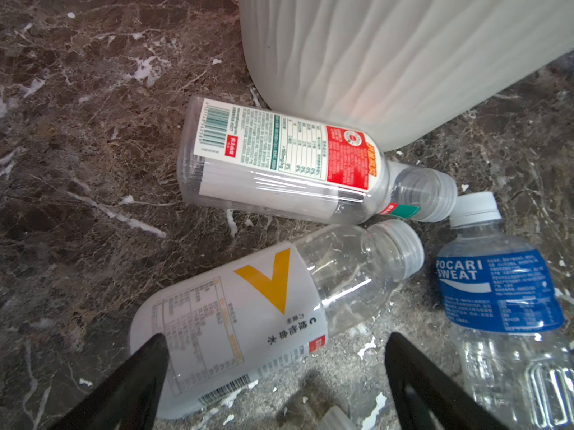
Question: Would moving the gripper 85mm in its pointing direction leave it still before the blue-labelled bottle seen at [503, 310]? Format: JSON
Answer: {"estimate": false}

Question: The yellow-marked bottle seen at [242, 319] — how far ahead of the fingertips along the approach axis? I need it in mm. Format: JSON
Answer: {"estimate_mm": 28}

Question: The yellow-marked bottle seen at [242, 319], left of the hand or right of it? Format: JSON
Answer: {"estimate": "left"}

